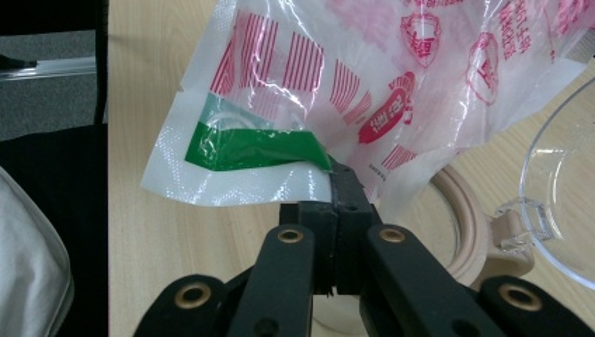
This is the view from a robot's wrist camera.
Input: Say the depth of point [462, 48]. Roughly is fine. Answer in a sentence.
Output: That's 0.12 metres.
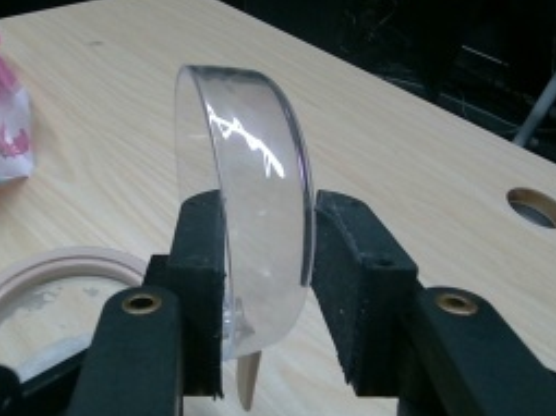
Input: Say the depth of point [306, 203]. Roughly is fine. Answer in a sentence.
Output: That's 0.10 metres.
